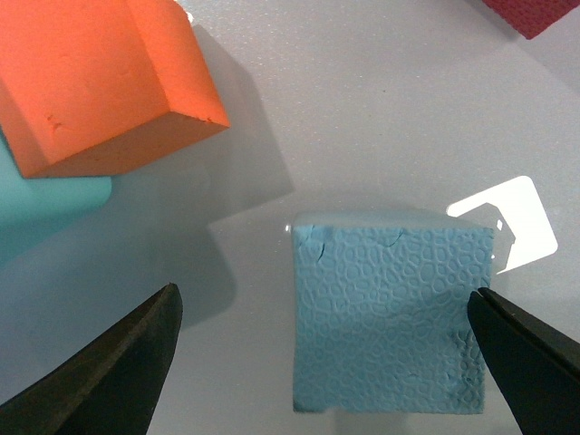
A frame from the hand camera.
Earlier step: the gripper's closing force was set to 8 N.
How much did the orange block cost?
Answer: Can't tell from the photo.
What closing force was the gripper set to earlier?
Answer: The gripper's closing force was set to 8 N.
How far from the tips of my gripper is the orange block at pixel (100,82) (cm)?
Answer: 9.5 cm
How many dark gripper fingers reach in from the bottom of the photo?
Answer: Two.
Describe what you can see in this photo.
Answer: A blue-grey block sits on a grey surface between the dark tips of a gripper. An orange block and a teal object are at the left, and part of a dark red object shows in the top right corner. A white shape with an open middle is on the surface beside the blue-grey block.
